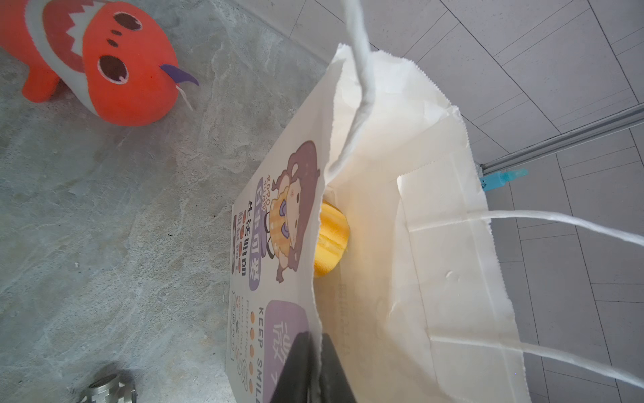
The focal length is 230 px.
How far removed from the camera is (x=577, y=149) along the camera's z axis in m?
0.66

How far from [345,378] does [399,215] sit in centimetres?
17.9

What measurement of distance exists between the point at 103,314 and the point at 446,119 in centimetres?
39.0

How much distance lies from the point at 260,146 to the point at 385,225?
24.8cm

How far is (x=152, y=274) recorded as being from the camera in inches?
10.68

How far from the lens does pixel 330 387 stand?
6.3 centimetres

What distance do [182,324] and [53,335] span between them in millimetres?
114

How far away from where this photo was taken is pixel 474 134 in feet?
2.31

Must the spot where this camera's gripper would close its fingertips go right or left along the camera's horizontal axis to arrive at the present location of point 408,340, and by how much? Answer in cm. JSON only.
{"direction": "right", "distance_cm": 8.5}

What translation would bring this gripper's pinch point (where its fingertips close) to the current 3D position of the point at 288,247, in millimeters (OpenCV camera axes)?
(-12, -34, 23)

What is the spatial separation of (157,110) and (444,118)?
30.6 centimetres

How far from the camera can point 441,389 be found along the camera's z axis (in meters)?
0.17

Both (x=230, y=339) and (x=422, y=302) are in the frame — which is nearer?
(x=422, y=302)

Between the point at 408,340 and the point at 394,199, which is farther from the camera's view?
the point at 394,199

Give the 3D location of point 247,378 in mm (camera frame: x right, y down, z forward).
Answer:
(-50, 121, 174)

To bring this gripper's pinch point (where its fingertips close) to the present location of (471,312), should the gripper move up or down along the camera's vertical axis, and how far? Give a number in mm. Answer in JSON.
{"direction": "down", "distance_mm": 19}

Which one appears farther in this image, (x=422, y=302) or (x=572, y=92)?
(x=572, y=92)

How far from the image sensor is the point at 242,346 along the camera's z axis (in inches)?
8.23

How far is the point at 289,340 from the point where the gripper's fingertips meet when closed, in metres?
0.01

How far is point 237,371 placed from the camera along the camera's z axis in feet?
0.71

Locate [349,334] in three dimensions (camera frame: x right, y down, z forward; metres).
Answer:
(0.039, 0.124, 0.243)

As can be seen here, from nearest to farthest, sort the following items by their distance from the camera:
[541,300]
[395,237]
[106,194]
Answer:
1. [395,237]
2. [106,194]
3. [541,300]

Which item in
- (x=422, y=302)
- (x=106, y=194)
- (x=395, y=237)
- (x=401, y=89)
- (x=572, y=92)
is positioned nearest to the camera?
(x=401, y=89)

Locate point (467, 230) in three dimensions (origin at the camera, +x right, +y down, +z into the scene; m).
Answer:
(0.124, 0.014, 0.179)

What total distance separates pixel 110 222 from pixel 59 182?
2.45 inches

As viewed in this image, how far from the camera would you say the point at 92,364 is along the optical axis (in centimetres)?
23.0

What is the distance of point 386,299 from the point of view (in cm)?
22.1
